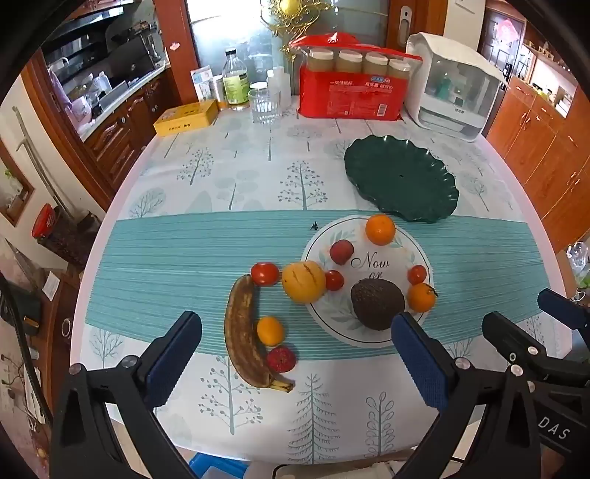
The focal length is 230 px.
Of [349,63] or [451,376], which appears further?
[349,63]

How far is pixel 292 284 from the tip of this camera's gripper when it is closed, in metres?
0.125

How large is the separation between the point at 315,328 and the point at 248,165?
331 mm

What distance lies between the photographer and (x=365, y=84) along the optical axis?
0.417 metres

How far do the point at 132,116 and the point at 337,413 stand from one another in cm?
190.4

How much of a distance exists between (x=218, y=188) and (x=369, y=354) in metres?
0.372

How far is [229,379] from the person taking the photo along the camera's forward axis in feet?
0.793

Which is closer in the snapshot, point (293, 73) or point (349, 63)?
point (349, 63)

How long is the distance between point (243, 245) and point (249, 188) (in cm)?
12.0

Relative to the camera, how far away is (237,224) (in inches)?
14.01

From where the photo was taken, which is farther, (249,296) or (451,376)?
(249,296)

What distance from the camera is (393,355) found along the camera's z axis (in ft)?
0.817

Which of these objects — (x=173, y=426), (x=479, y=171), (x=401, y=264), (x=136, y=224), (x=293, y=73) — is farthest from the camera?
(x=293, y=73)

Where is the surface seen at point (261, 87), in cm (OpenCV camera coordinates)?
(-9.2, -46.1, 51.9)

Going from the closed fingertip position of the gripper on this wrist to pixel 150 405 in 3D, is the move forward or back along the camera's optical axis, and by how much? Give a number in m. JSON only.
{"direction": "back", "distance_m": 0.077}

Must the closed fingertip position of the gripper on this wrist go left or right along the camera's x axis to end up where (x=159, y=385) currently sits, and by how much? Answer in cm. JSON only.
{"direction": "left", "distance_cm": 5.0}

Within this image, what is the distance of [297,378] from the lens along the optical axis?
0.242 m

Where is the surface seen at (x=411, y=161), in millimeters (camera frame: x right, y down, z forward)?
(254, -192, 417)

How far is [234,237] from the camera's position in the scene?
0.344m

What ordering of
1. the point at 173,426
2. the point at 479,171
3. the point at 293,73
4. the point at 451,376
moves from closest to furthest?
the point at 451,376 < the point at 173,426 < the point at 479,171 < the point at 293,73

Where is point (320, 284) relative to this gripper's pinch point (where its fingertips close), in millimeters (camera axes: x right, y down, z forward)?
(31, 5, 128)

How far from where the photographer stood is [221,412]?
0.717 feet

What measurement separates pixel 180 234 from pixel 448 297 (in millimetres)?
444

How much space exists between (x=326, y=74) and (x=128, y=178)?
1.783 ft

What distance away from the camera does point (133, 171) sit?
46.1 centimetres

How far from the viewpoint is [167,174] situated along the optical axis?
17.15 inches

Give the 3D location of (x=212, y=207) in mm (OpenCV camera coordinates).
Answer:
(-143, -75, 376)
